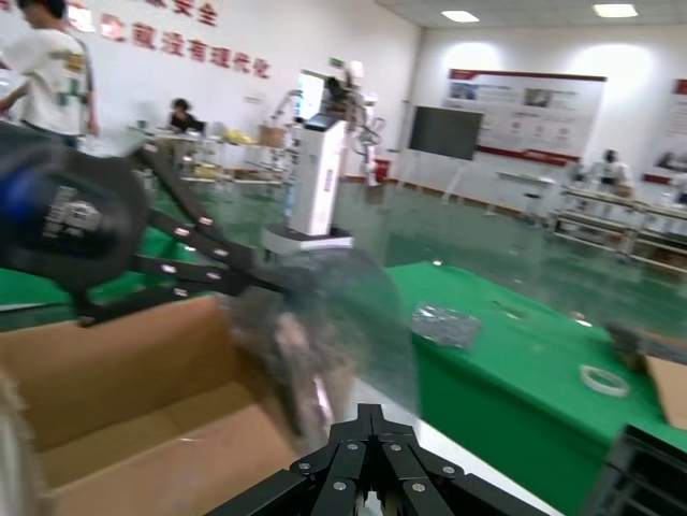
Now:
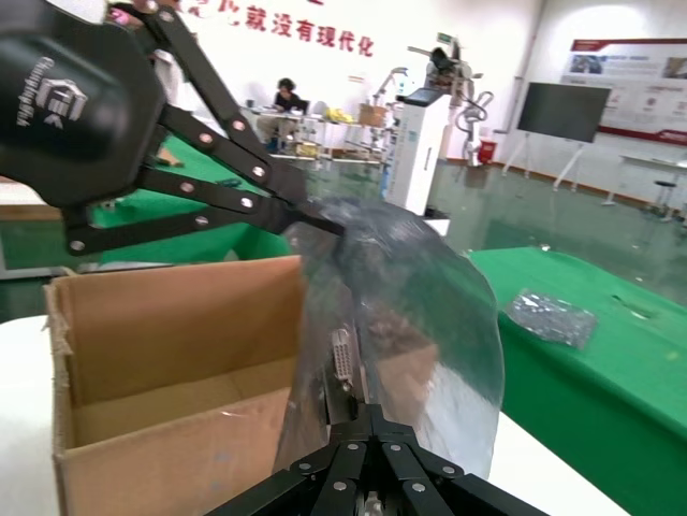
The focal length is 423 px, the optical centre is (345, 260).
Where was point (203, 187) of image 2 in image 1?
[178, 267]
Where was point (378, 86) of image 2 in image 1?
[275, 107]
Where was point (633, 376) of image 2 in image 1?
[510, 368]
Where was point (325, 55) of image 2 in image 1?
[220, 75]
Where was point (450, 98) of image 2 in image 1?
[345, 123]
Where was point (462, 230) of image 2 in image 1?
[364, 246]
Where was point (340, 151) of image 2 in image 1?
[241, 171]
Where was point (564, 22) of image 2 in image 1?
[441, 52]
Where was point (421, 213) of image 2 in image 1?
[325, 232]
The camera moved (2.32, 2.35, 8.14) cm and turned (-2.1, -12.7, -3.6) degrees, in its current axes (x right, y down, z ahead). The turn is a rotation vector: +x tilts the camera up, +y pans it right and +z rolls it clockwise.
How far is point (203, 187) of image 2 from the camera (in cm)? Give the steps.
Same point in image 1: (178, 267)
Lens distortion: small
Without the rotation = (178, 267) rotated by (2.1, 12.7, 3.6) degrees = (279, 244)
Shift in x = 279 - 203 = 76 px
Pixels from centre = 279 - 345 = -66 px
Depth = (focal length × move right - pixels from centre × move ahead) / shift = (423 × 2.32 - (-66) × 8.14) / 76 = (981.36 - (-537.24)) / 76 = 1518.6 / 76 = 20.0 cm
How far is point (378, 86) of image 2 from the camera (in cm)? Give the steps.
Same point in image 1: (275, 107)
Lens distortion: small
Without the rotation = (275, 107) rotated by (2.1, 12.7, 3.6) degrees = (379, 90)
Shift in y = 90 - 86 = 4 px, too small to triangulate
Depth ≈ 601.8 cm
